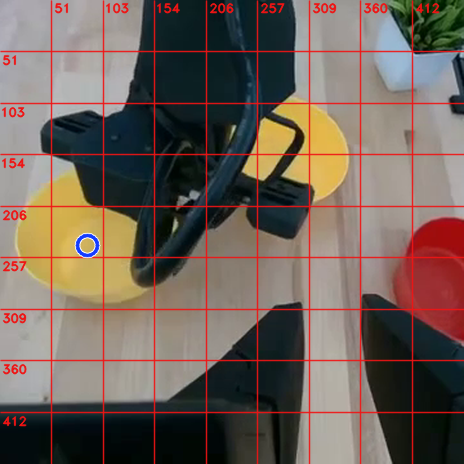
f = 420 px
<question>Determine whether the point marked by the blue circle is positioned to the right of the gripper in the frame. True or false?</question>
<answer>False.</answer>
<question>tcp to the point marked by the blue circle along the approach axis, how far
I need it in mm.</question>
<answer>226 millimetres.</answer>
